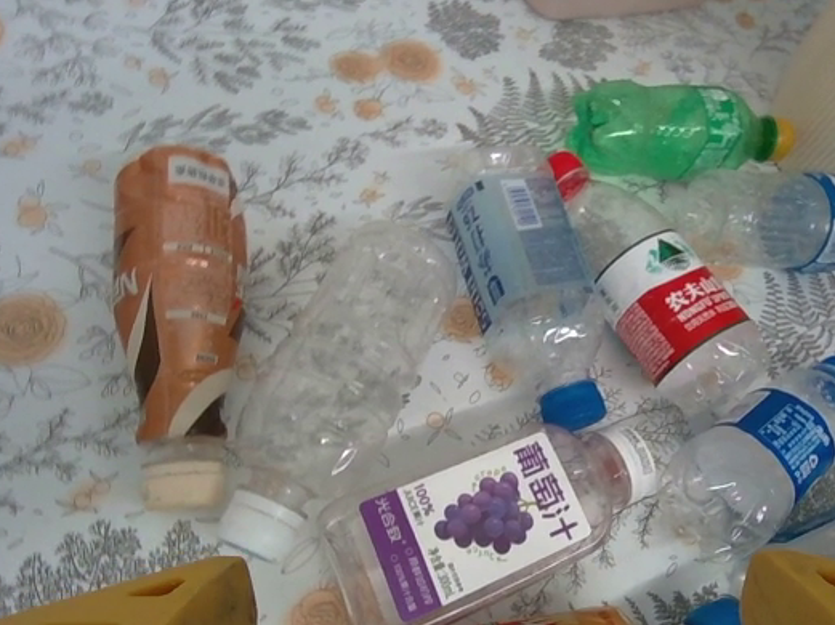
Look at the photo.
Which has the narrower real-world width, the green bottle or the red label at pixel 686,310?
red label
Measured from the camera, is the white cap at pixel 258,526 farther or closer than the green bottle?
closer
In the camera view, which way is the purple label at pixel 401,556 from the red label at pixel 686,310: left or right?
left
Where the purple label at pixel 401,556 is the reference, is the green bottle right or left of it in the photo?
right
